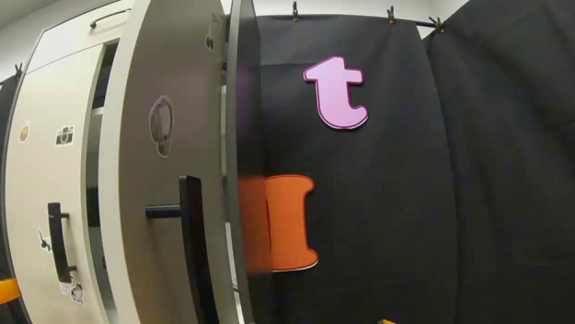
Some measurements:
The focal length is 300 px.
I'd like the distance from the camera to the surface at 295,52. The camera is 104.1cm from the surface at 295,52.
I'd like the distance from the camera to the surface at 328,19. The camera is 110.8cm from the surface at 328,19.
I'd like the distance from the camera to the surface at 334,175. The camera is 91.1cm from the surface at 334,175.
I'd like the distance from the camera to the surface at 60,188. The camera is 37.5cm from the surface at 60,188.
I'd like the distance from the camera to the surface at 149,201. The camera is 18.1cm from the surface at 149,201.
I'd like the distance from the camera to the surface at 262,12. The camera is 124.9cm from the surface at 262,12.
